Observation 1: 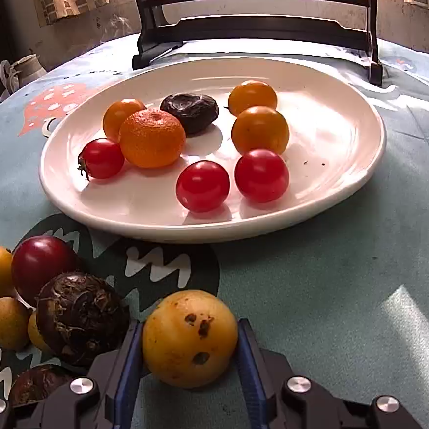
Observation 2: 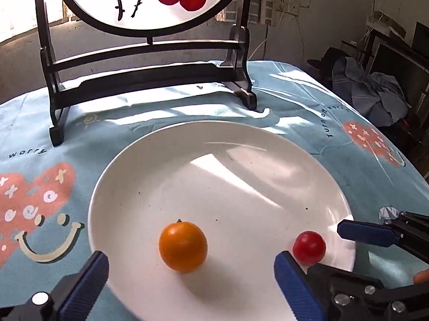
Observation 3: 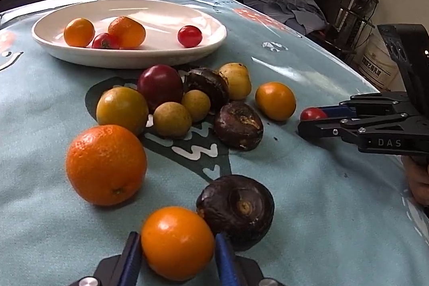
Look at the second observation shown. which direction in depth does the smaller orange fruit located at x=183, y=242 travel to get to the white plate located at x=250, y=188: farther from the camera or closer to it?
farther
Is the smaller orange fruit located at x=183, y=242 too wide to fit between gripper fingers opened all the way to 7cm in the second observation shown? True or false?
False
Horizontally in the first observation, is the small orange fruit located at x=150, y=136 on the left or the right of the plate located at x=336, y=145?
left
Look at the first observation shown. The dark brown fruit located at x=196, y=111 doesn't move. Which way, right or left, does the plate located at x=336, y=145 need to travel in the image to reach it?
left
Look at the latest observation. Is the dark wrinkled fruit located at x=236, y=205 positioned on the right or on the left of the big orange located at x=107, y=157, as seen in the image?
right
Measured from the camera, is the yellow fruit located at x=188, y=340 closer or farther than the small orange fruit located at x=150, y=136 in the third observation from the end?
closer
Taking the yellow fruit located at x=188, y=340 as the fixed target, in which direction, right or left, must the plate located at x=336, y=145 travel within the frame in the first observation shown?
left
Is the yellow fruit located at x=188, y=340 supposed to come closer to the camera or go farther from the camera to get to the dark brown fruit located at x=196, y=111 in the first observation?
farther
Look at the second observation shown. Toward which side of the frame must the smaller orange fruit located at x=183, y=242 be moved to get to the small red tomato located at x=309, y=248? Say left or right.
right
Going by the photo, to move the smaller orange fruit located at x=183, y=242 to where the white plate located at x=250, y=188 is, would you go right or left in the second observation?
right
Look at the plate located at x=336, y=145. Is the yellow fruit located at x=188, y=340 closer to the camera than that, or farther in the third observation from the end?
closer
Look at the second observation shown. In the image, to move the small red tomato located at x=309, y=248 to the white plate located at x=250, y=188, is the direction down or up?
up
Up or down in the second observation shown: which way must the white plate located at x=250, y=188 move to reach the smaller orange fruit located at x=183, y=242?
down
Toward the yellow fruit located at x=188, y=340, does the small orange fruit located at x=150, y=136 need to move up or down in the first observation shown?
down
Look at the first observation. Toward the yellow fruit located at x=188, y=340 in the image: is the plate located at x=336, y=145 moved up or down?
down
